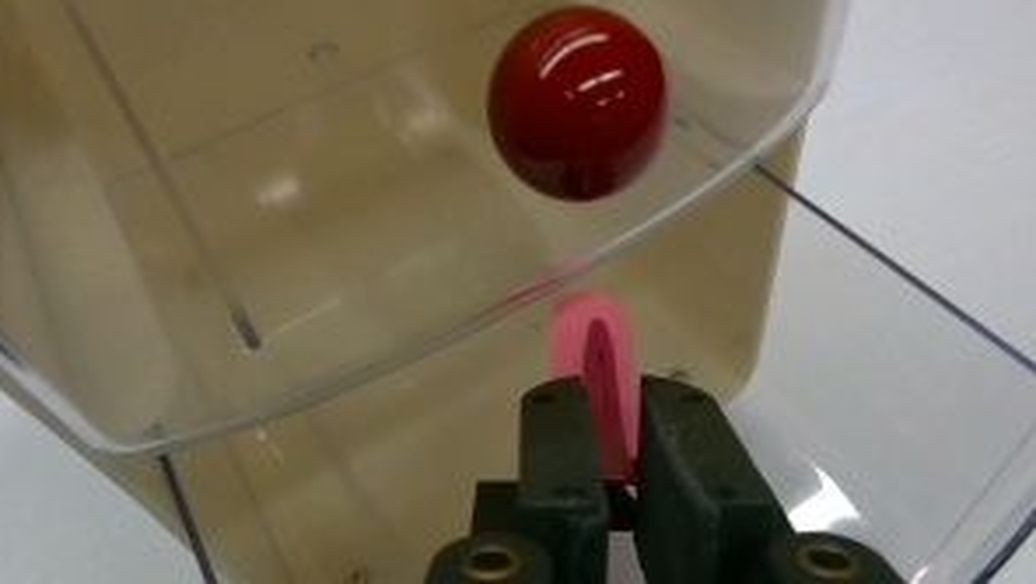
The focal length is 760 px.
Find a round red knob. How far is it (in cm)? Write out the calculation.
Pixel: (579, 92)
Opposite edges: (548, 194), (608, 15)
Size in pixels = sqrt((608 - 548)^2 + (194 - 15)^2) = 189 px
Physical size ≈ 1.7 cm
Distance from the camera = focal length * physical size / size in pixels = 760 * 1.7 / 189 = 6.8 cm
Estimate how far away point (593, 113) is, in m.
0.067
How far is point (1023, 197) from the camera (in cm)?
25.1
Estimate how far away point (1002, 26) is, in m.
0.312
